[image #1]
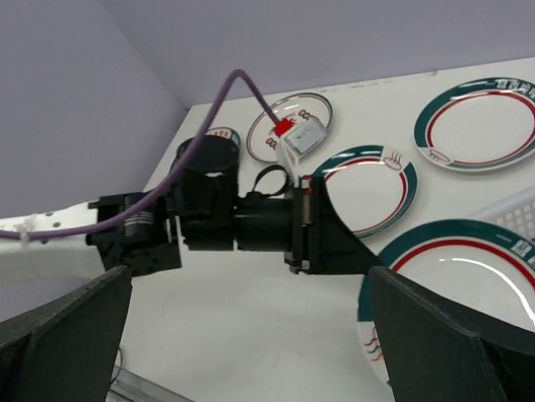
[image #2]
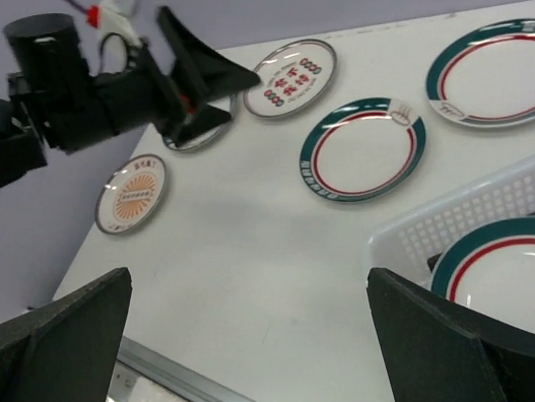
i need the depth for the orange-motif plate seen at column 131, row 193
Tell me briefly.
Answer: Roughly 0.86m.
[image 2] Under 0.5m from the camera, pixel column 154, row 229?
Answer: No
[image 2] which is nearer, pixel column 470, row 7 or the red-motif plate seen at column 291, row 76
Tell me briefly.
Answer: It's pixel column 470, row 7.
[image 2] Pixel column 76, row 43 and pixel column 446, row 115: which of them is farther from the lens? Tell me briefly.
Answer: Pixel column 446, row 115 is farther.
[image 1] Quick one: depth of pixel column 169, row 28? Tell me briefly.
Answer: 0.94m.
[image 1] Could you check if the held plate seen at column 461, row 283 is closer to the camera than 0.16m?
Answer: No
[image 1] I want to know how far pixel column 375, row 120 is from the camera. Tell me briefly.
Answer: Looks like 0.77m.
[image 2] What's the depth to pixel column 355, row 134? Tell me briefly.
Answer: Pixel column 355, row 134 sits about 0.65m away.
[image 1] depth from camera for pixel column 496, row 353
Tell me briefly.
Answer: 0.07m from the camera.
